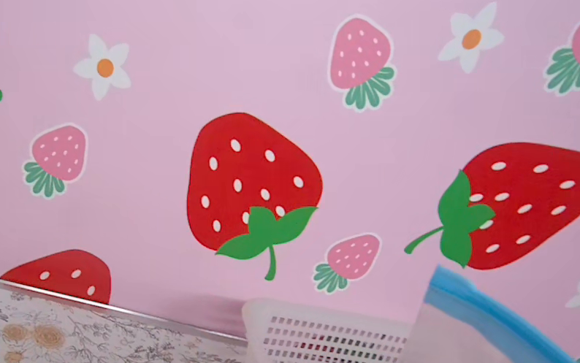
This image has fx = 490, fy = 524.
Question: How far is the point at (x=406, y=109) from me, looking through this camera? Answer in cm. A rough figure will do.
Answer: 66

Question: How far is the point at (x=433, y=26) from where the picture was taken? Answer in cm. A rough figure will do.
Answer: 63

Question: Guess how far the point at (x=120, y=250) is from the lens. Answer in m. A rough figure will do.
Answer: 0.63

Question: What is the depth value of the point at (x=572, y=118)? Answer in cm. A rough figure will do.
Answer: 72

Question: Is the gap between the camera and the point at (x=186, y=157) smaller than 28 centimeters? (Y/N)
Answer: N

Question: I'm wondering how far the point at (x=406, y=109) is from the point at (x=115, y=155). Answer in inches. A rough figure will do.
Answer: 13

